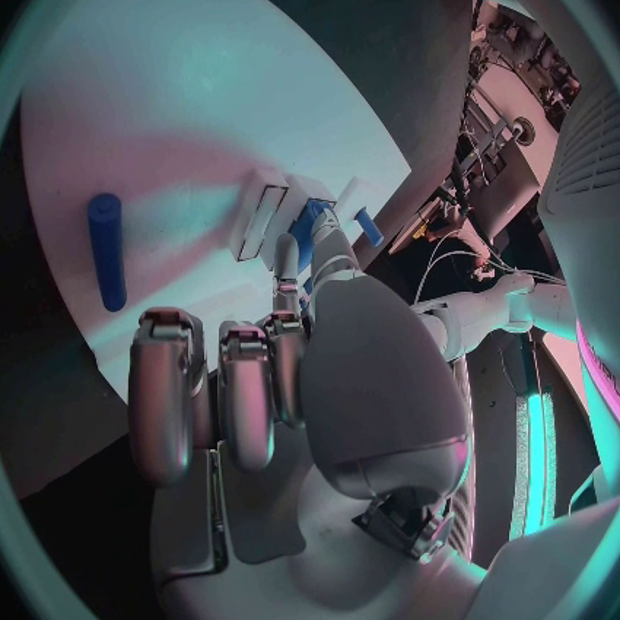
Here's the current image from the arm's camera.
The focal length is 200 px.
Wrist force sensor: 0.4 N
Need to know if the point at (x=477, y=371) is further from the camera than the point at (x=158, y=200). Return JSON. Answer: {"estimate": true}
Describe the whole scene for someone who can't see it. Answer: A grey and silver robot hand reaches over a pale table toward some white blocks and blue pieces. Another blue cylinder lies by itself on the left side of the table. Pink and cyan light colours the scene, and there is a cluttered area with cables in the background.
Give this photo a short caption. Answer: Robot hand working at a white table
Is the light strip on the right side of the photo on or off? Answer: The light strip is on and glowing cyan.
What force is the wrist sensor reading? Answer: 0.4 N
Looking at this photo, would you say the point at (x=239, y=210) is nearer to the camera than the point at (x=282, y=117)? Return JSON. Answer: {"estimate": false}
What's the camera's distance to the point at (x=175, y=127)? Measure in cm. No need to be exact. Return JSON. Answer: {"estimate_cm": 5}
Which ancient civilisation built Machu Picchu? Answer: The Inca
From the camera, how far is the point at (x=206, y=277)? Measure in cm. No need to be exact. Return JSON. Answer: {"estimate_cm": 14}
